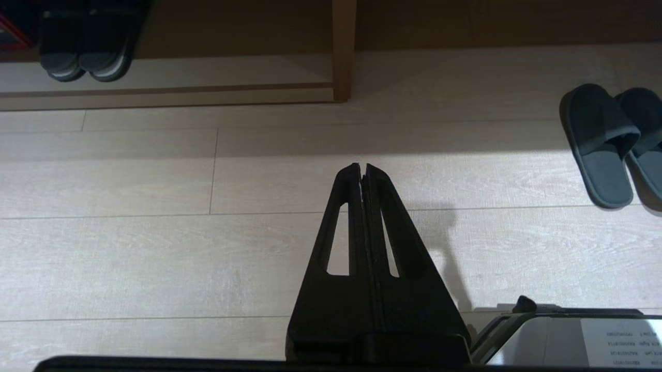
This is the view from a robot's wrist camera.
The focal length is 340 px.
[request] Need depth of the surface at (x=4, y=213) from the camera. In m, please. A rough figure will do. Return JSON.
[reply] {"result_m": 0.69}
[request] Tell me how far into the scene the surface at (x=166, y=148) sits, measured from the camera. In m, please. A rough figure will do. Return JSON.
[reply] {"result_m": 0.73}
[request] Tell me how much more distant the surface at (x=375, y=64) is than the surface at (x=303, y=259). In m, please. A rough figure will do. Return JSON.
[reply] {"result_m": 0.13}
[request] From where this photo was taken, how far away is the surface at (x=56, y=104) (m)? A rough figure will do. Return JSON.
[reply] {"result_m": 0.73}
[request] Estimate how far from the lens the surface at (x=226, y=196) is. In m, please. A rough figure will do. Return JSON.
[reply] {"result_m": 0.69}
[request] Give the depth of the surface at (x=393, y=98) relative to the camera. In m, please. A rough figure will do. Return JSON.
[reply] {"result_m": 0.75}
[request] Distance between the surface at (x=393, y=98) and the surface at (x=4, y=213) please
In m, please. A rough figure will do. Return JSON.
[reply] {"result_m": 0.86}
